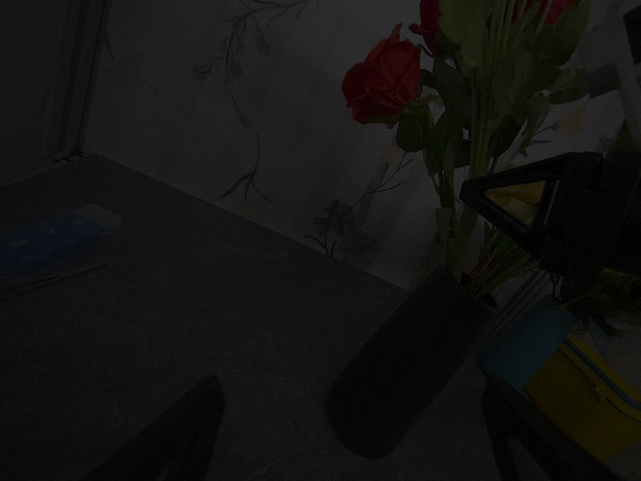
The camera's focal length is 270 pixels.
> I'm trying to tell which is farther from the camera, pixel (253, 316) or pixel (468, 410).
pixel (468, 410)
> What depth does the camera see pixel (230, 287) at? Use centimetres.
40.1 cm
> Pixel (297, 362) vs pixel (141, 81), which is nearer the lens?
pixel (297, 362)
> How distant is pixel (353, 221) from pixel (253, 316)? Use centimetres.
35.7 cm
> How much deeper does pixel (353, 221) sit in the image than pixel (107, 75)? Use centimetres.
16.2 cm
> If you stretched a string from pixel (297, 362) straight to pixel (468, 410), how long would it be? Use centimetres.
32.2 cm
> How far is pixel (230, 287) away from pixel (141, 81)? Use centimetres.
38.2 cm
